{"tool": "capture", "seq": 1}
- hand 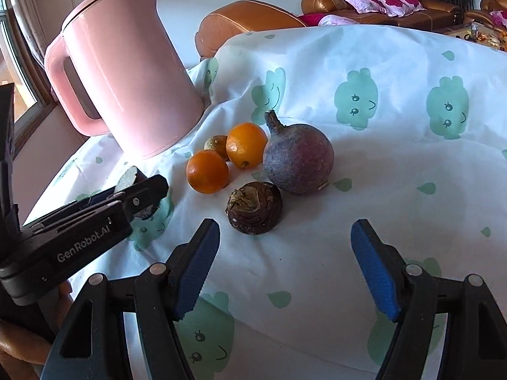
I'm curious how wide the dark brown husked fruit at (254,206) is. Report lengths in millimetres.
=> 38 millimeters
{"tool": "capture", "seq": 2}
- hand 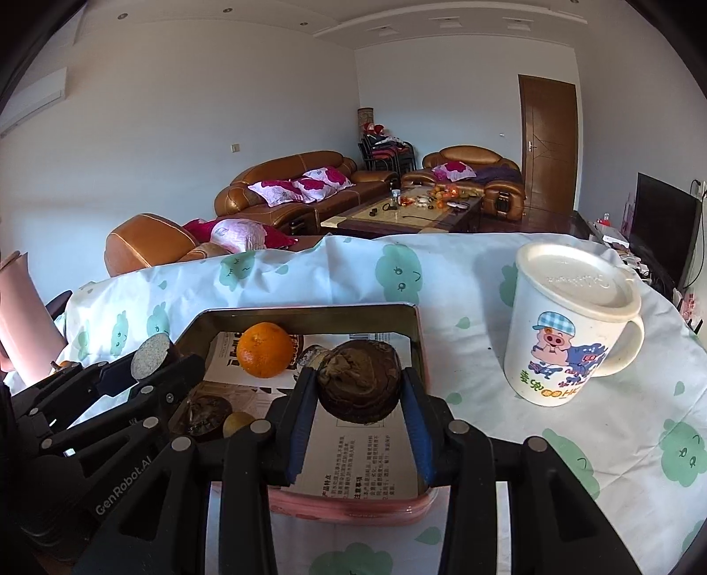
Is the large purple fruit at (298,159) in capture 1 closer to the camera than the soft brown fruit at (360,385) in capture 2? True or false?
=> false
